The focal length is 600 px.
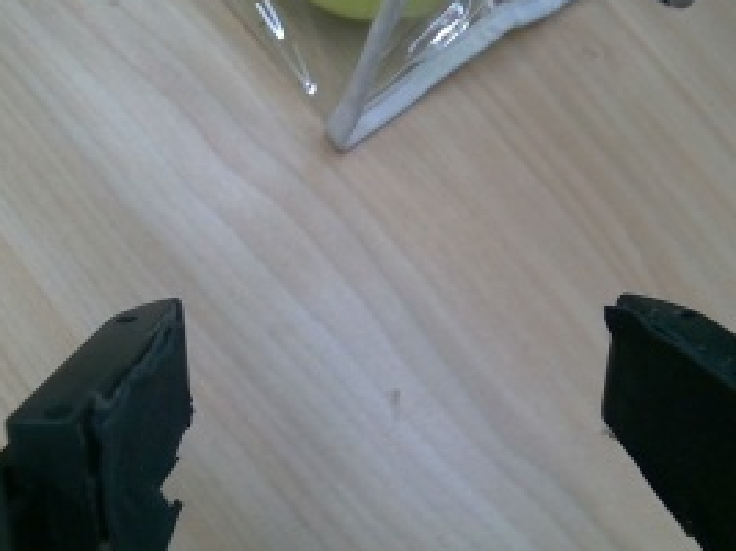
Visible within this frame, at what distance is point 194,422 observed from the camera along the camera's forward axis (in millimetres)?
164

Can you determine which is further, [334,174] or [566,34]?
[566,34]

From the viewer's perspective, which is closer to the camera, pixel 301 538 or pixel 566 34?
pixel 301 538

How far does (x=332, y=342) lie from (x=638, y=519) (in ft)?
0.400

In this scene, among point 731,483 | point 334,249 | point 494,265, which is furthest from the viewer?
point 494,265

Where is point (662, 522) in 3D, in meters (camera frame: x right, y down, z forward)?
(0.102, 0.085, 0.208)

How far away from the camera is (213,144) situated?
19.8cm

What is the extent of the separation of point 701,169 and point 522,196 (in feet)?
0.369

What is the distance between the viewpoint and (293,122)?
0.212 meters

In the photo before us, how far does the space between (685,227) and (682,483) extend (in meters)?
0.221

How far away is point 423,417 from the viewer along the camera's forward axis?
0.622 feet

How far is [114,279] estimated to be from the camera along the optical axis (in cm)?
17.0

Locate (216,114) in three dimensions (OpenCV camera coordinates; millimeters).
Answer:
(-51, -55, 202)

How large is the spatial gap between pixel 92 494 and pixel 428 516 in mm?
134

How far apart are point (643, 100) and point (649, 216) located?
6.7cm

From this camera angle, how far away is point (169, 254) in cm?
17.9

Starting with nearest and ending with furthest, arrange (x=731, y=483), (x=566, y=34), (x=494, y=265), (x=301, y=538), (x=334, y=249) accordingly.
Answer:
1. (x=731, y=483)
2. (x=301, y=538)
3. (x=334, y=249)
4. (x=494, y=265)
5. (x=566, y=34)

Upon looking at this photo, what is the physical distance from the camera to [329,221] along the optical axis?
0.203 m

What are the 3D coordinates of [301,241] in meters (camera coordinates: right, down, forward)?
(-0.022, -0.011, 0.196)

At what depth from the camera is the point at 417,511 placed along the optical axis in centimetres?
17.8

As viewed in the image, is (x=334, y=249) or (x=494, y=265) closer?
(x=334, y=249)

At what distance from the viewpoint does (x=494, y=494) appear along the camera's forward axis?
189 mm

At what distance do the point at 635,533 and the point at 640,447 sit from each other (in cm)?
14.0
